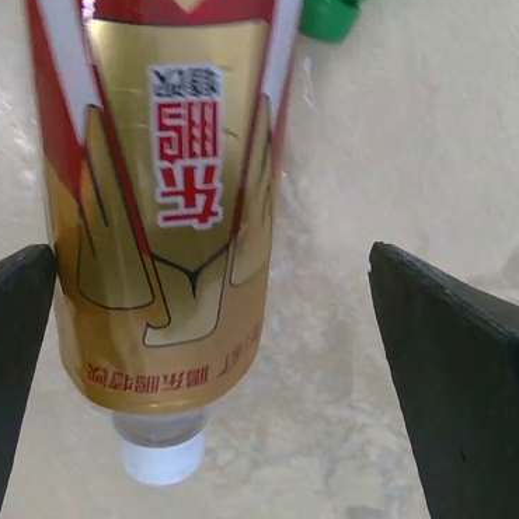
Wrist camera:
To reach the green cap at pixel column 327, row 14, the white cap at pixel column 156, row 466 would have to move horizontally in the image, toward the right.
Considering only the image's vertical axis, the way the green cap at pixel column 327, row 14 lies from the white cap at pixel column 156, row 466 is up.
